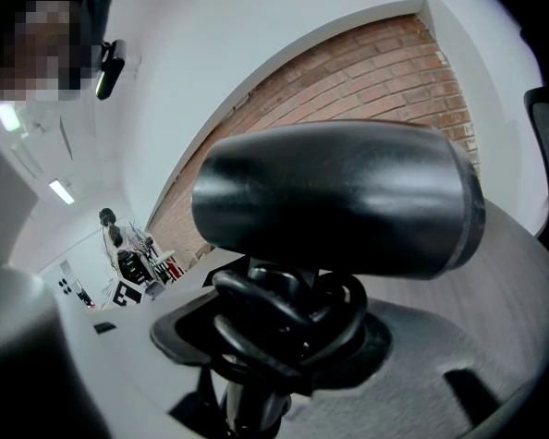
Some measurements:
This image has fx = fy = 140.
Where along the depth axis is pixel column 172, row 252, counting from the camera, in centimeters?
157.3 centimeters.
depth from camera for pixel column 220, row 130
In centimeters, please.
74.9 centimeters.
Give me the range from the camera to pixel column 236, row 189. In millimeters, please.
67 millimeters.
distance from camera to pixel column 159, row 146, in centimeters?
91.5 centimeters.
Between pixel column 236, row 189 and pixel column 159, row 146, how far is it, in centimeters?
144.9 centimeters.
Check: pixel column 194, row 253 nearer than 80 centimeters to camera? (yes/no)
No.
